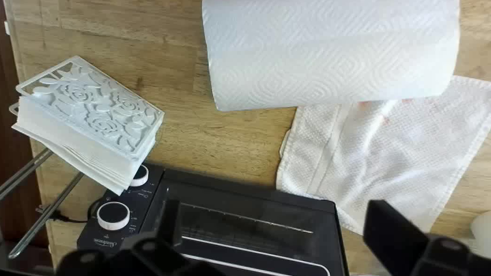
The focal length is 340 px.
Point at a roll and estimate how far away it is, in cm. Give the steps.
Position in the image: (301, 51)
Opposite edges: (208, 54), (456, 54)
Span in pixels = 456 − 208 = 248 px
Actual span ≈ 28.5 cm
Distance from the camera = focal length × actual span / span in pixels = 340 × 28.5 / 248 = 39.1 cm
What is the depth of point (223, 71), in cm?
43.5
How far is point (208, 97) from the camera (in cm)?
52.7
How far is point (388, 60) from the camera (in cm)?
39.8
